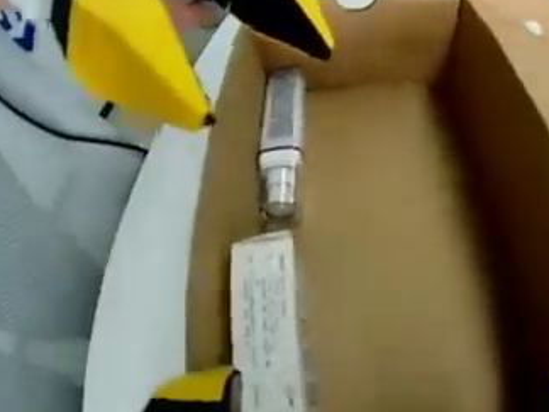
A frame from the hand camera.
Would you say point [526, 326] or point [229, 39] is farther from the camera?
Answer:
Point [229, 39].
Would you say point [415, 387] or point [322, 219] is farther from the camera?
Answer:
Point [322, 219].
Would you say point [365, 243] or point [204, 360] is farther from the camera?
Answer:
Point [365, 243].
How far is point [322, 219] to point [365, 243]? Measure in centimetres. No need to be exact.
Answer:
3 centimetres.
